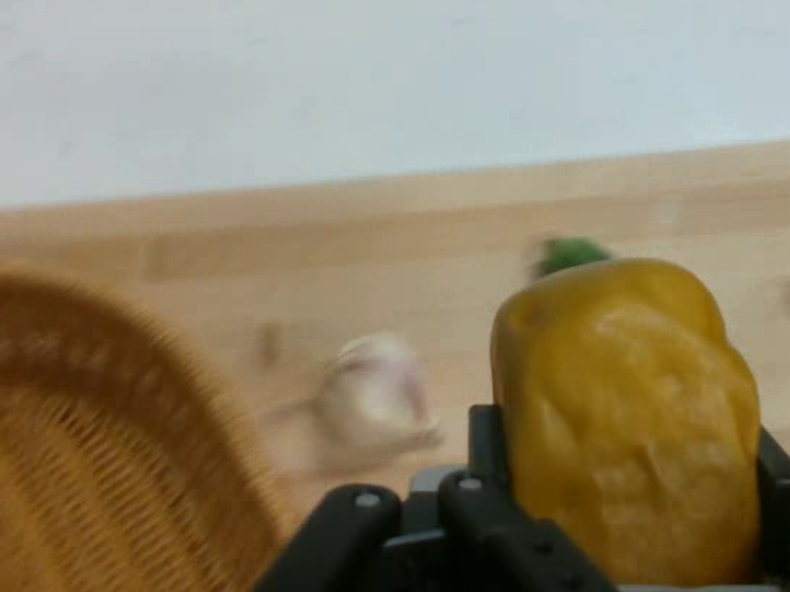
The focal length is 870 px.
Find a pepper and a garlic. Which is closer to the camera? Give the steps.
Pepper: pixel (628, 421), depth ~ 14.2 cm
Garlic: pixel (369, 394), depth ~ 38.4 cm
Depths: 14.2 < 38.4
Closer to the camera: pepper
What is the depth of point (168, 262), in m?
0.42
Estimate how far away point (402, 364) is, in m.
0.39
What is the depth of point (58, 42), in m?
0.44
